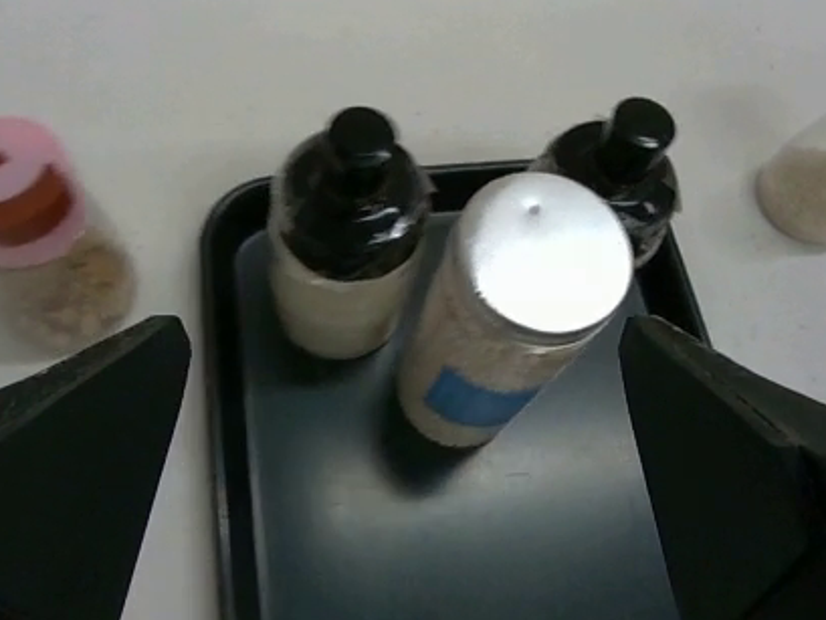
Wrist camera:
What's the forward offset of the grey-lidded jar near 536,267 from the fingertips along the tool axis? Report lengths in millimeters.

roughly 69 millimeters

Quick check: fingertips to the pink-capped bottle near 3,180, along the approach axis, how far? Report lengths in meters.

roughly 0.112 meters

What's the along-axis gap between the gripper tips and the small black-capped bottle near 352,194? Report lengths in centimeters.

roughly 11.0 centimeters

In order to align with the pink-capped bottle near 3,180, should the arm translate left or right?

left

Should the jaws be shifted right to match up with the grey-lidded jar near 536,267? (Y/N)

Y

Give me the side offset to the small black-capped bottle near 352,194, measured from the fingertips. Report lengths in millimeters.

left: 21 millimeters

